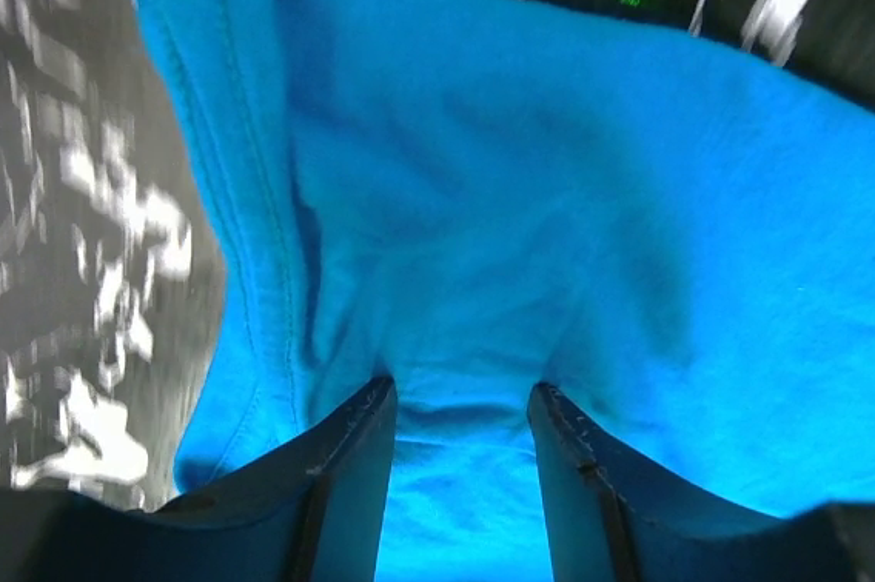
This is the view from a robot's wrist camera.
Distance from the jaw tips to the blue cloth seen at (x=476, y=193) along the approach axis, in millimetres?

13 millimetres.

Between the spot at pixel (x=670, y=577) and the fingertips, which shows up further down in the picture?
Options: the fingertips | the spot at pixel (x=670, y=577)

the spot at pixel (x=670, y=577)

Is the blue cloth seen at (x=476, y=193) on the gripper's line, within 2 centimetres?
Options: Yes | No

No

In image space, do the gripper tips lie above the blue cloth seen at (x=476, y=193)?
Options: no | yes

no

